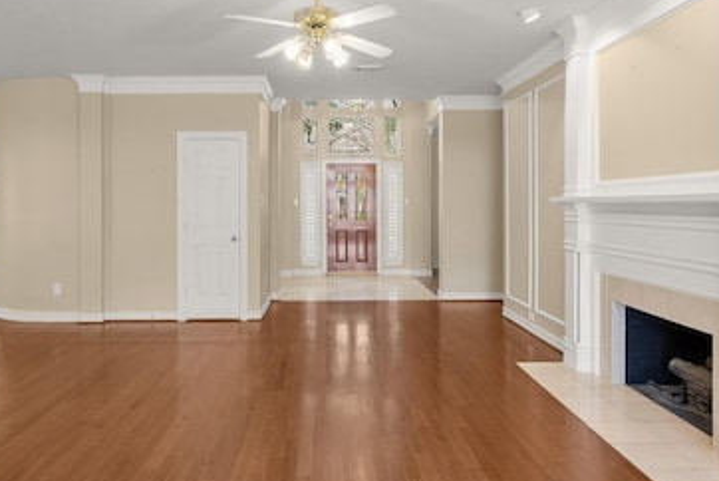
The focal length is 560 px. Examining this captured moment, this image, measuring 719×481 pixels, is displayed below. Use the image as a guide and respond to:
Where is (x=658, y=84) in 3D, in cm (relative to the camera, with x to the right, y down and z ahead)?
(184, -99, 372)

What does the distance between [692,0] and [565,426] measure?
101 inches

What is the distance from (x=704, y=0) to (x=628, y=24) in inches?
28.5

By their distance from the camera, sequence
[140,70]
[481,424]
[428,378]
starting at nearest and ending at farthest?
[481,424], [428,378], [140,70]

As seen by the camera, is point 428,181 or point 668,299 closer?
point 668,299

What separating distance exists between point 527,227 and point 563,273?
0.94m

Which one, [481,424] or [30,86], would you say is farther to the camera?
[30,86]

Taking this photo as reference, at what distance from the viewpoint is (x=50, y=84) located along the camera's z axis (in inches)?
227

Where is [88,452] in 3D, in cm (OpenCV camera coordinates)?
(-149, 115, 300)

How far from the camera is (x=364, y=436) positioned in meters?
3.35

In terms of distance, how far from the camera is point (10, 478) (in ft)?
8.79

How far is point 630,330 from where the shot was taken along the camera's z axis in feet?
14.7

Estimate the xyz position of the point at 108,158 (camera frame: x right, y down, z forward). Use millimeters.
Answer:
(-2843, -931, 5990)

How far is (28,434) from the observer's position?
3188 millimetres

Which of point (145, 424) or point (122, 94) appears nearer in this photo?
point (145, 424)

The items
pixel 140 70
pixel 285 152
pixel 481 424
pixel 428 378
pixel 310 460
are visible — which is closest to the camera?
pixel 310 460

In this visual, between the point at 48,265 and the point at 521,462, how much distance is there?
5216mm

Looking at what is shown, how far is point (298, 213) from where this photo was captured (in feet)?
34.1

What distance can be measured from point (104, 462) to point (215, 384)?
1300 millimetres

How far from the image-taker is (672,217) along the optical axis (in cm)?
358

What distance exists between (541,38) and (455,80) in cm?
165

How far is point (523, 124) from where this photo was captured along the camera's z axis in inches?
245

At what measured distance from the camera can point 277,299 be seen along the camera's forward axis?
25.7 ft
